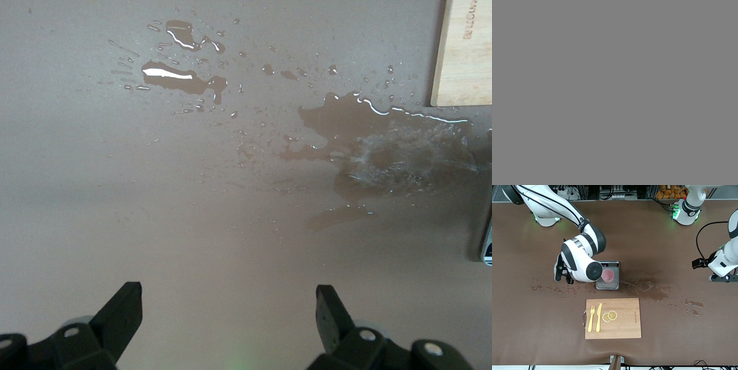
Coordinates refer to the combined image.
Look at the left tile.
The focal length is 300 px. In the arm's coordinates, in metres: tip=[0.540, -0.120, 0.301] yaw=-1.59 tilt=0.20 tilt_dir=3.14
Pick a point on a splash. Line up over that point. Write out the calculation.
Splash: pixel (400, 159)
Spot straight below the gripper: (240, 172)
Gap right in the picture ~ 0.245 m
Gap up in the picture ~ 0.019 m
Picture right, in the arm's axes = (cos(yaw), sin(yaw)) = (cos(-1.59), sin(-1.59)) = (-0.019, -1.000)
Picture up, in the arm's axes = (-sin(yaw), cos(yaw)) = (1.000, -0.019)
Move = gap right * picture right + gap up * picture up = 0.245 * (-0.019, -1.000) + 0.019 * (1.000, -0.019) = (0.014, -0.245) m
Target = tip + move = (0.540, -0.120) + (0.014, -0.245) = (0.554, -0.365) m
Length of the move = sqrt(0.014**2 + (-0.245)**2) = 0.245 m
Lined up before the move (within 0.02 m)? 0.245 >= 0.02, so no
